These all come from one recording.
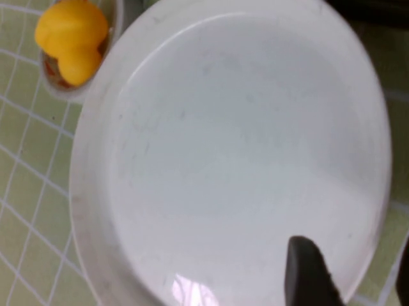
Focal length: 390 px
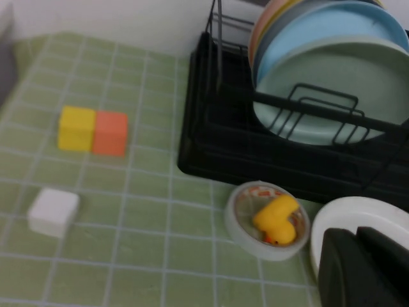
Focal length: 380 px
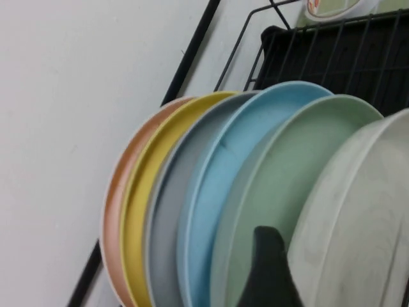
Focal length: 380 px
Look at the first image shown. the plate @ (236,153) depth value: 19.9 centimeters
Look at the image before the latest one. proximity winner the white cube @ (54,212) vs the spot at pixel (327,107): The white cube @ (54,212)
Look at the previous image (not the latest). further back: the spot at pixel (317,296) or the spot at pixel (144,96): The spot at pixel (144,96)
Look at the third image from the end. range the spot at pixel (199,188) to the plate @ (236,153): 3.0 centimeters
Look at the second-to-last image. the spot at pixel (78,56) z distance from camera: 60.8 centimeters
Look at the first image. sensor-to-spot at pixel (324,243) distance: 16.8 centimeters
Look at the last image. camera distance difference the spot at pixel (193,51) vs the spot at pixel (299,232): 28.1 centimeters
